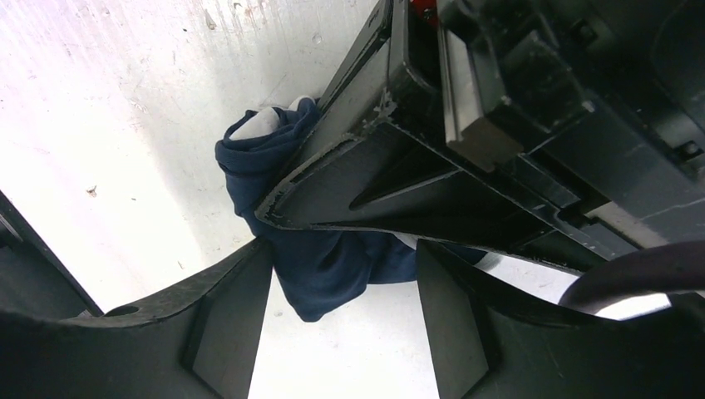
- Distance between the surface at <657, 188> and the surface at <541, 18> please
Give it in cm.
- 3.7 centimetres
- The surface at <309, 32> is how far from the camera? Give it in cm.
- 11.9 centimetres
- Give me the direct distance from the surface at <319, 142> to the surface at <564, 344>. Give it in cm.
- 6.6 centimetres
- Of the surface at <657, 188> and the surface at <30, 101>, is the latter farther from the camera? True or false?
- True
- what depth is the surface at <541, 18> at
Give it in cm.
- 5.2 centimetres
